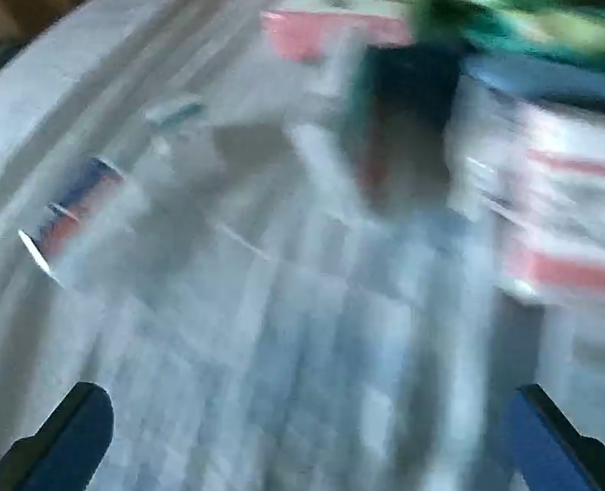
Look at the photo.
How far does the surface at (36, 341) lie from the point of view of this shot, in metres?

The surface at (36, 341) sits about 0.275 metres away.

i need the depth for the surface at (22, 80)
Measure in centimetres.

Roughly 52.6 centimetres.

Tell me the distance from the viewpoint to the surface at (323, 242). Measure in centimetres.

It's about 26.4 centimetres away.

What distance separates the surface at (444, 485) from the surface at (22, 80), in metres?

About 0.643 metres, straight-line.

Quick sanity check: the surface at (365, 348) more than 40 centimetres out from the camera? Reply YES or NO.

NO

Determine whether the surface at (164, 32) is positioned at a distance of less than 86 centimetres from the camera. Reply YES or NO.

YES

